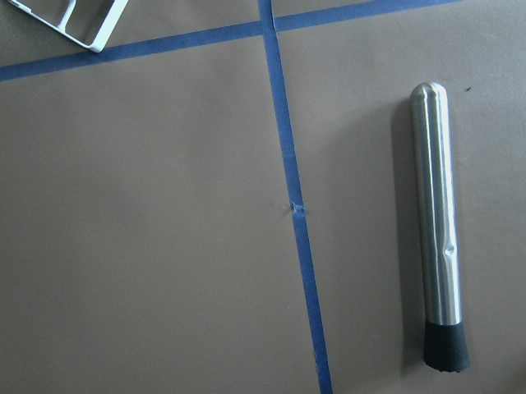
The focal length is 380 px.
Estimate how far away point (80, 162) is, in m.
0.28
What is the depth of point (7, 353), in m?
0.30
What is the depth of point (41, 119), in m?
0.28
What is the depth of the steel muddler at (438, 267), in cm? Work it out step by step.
Actual span ≈ 20.7 cm
Opposite edges: (424, 83), (447, 371)
Span in pixels = √((447 - 424)² + (371 - 83)²) = 289 px
Distance from the camera = focal length · actual span / span in pixels = 380 · 20.7 / 289 = 27.2 cm
